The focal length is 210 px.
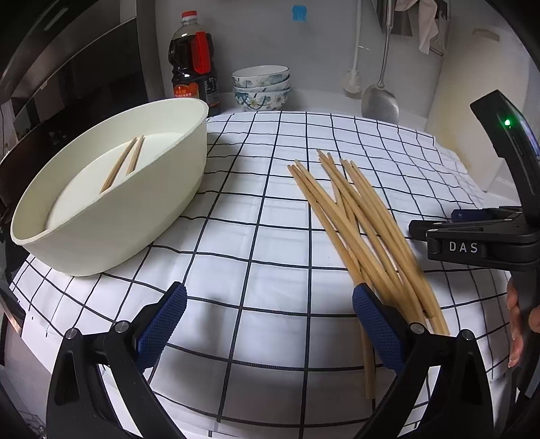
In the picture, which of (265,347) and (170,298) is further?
(265,347)

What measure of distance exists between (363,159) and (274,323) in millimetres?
252

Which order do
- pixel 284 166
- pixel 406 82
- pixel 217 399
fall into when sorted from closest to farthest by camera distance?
pixel 217 399 → pixel 284 166 → pixel 406 82

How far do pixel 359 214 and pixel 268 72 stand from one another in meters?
0.36

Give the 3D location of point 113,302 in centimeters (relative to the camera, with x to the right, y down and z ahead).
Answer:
(-12.6, 6.2, 12.3)

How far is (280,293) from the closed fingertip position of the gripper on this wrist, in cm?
1.9

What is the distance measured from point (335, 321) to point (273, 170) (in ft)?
0.59

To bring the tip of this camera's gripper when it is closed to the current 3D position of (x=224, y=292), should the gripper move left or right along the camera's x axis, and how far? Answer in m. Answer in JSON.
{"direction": "left", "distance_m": 0.033}

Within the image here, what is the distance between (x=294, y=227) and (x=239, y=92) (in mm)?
309

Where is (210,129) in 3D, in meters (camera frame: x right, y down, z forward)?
(-0.105, -0.170, 0.326)

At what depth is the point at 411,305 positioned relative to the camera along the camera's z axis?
12.5 cm

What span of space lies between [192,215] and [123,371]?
163 millimetres

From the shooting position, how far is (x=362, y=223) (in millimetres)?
180

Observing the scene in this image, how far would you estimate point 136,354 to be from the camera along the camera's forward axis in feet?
0.18

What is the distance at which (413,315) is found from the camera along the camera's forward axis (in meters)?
0.12

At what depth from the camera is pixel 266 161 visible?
0.837 feet

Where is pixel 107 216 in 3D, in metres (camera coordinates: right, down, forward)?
(-0.106, -0.006, 0.104)

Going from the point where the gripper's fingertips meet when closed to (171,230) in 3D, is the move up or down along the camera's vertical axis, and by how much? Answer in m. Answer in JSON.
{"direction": "up", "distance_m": 0.031}

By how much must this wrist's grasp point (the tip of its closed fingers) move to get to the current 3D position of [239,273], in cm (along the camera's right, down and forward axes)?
(-2.3, 0.1, 2.1)

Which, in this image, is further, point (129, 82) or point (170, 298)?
point (129, 82)

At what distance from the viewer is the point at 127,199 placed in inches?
4.36

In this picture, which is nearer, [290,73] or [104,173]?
[104,173]

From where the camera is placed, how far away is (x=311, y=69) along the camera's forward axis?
37.0cm

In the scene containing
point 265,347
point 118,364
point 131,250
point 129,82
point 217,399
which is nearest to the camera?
point 118,364

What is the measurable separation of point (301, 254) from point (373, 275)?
6.1 centimetres

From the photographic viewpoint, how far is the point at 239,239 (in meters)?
0.17

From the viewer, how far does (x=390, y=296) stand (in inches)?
5.16
